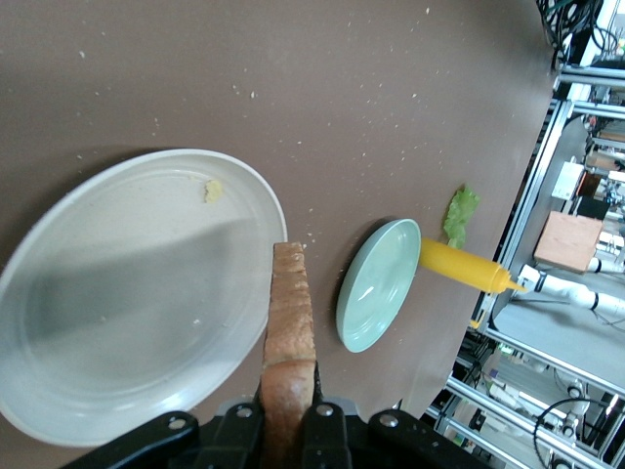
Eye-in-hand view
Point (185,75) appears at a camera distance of 0.223m.
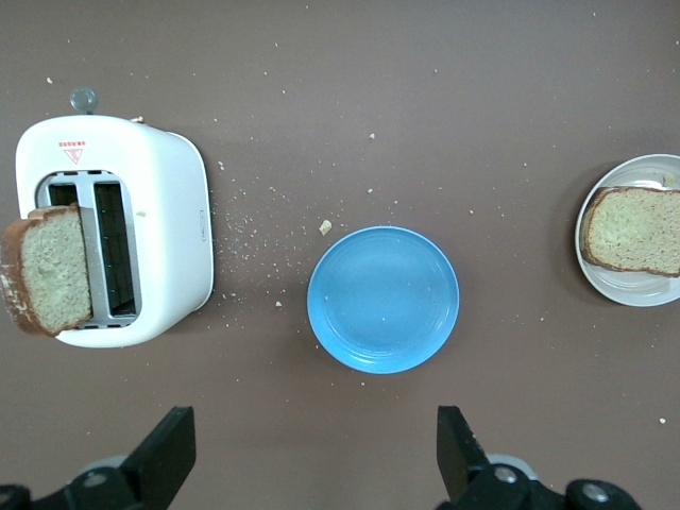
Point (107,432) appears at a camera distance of 0.584m.
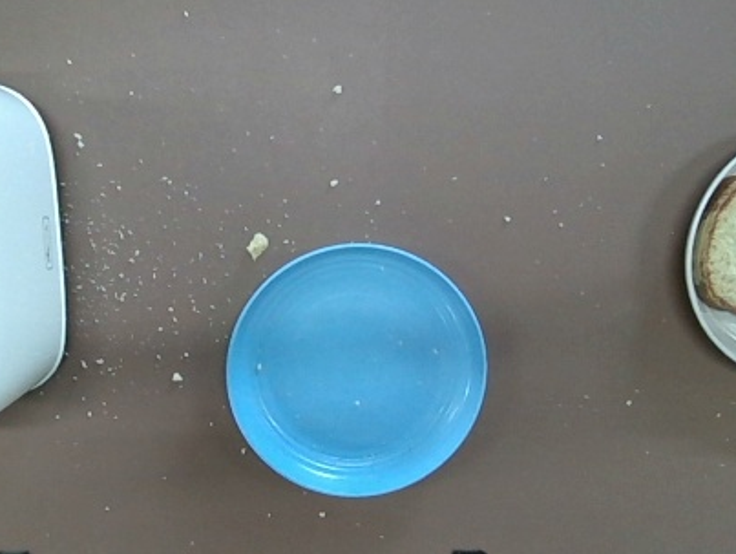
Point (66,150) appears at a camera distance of 0.513m.
